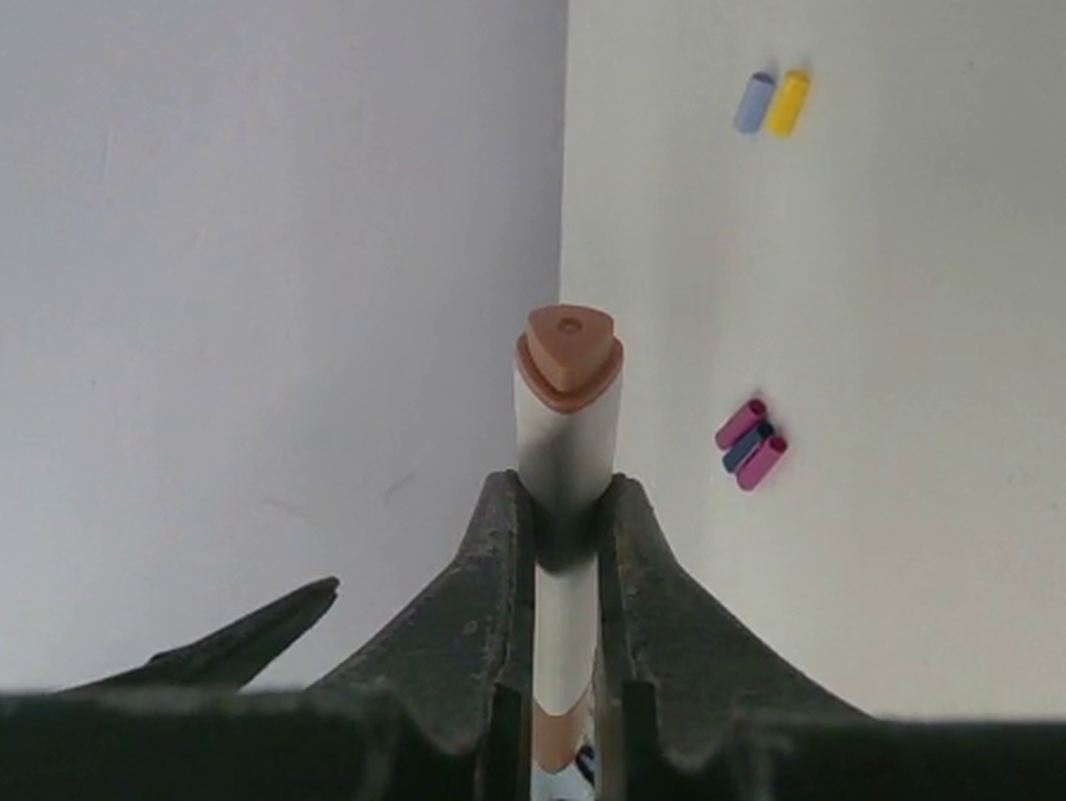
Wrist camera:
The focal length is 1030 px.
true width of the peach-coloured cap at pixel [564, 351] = 1.1 cm
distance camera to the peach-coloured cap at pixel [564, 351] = 11.9 cm
